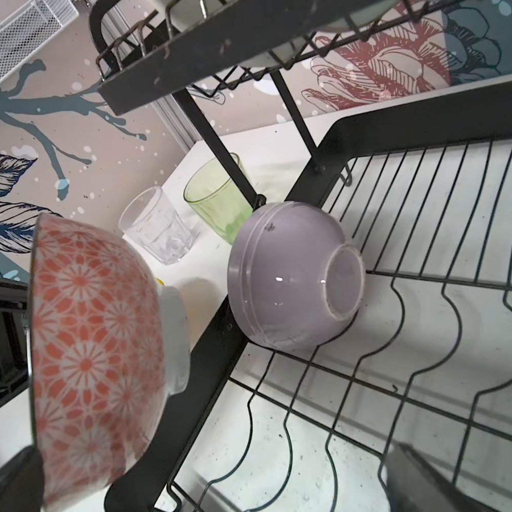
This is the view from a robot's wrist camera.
Q1. Camera-relative depth: does the pink-patterned bowl @ column 96, row 328 move closer or farther to get to the lilac bowl @ column 294, row 264?
A1. farther

Q2. If the robot picked up the lilac bowl @ column 294, row 264, would it need to carry it left or right to reach the pink-patterned bowl @ column 96, row 328?
A2. left

Q3. Based on this camera view, which vertical direction (up or down) moves the gripper away from the pink-patterned bowl @ column 96, row 328?
A3. down

